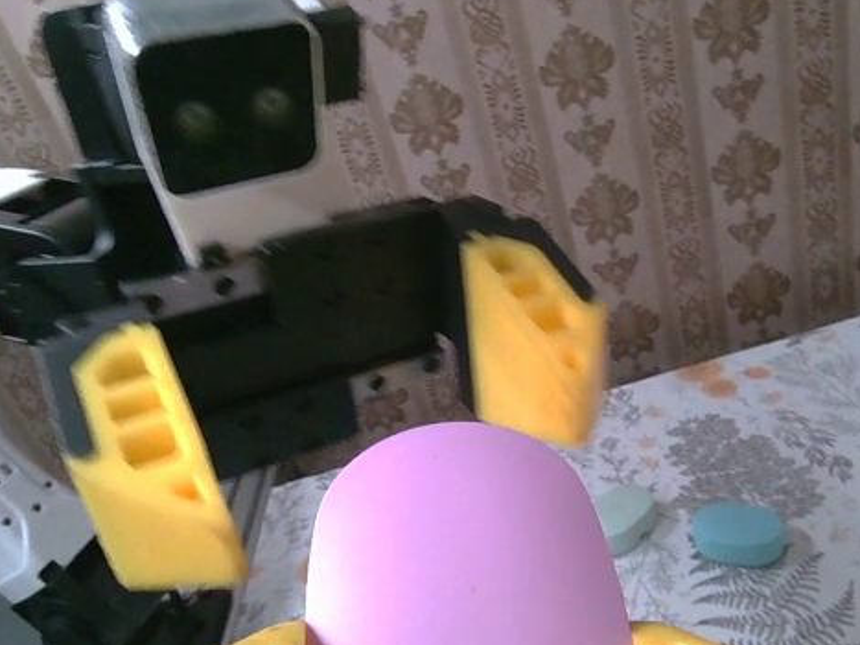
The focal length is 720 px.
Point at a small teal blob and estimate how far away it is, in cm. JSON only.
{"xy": [735, 533], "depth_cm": 48.0}
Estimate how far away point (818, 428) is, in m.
0.582
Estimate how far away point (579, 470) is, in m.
0.625
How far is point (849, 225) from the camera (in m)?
0.734
